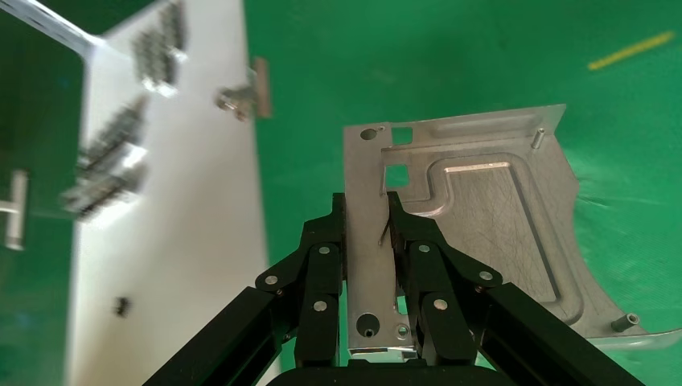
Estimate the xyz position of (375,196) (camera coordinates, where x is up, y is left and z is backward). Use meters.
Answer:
(0.000, -0.016, -0.163)

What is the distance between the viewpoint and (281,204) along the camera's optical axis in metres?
0.346

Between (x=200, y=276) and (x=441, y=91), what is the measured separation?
1.244 ft

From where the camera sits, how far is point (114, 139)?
58.1cm

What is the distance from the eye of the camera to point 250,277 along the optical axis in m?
0.442

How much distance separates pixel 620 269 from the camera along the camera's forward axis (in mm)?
243

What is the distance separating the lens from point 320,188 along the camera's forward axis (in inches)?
13.21

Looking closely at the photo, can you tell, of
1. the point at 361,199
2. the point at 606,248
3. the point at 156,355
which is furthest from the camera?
the point at 156,355

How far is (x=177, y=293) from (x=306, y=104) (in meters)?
0.320

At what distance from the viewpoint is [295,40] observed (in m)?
0.381

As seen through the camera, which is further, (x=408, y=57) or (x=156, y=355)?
(x=156, y=355)

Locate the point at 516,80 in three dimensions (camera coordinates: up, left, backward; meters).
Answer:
(0.099, -0.148, -0.294)

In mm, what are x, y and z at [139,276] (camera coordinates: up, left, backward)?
(-116, 298, -512)

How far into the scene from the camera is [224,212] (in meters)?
0.479

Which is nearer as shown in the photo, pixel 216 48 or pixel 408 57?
pixel 408 57

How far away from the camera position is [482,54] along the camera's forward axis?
1.014 feet

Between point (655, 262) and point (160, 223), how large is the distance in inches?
22.06

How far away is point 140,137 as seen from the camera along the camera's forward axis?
57.4 centimetres

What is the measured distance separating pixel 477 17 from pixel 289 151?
8.48 inches

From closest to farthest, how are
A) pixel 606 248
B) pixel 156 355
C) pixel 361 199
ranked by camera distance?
pixel 361 199
pixel 606 248
pixel 156 355

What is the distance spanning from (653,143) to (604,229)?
2.80 inches

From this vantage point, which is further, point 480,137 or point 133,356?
point 133,356

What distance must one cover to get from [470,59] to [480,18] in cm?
4.2
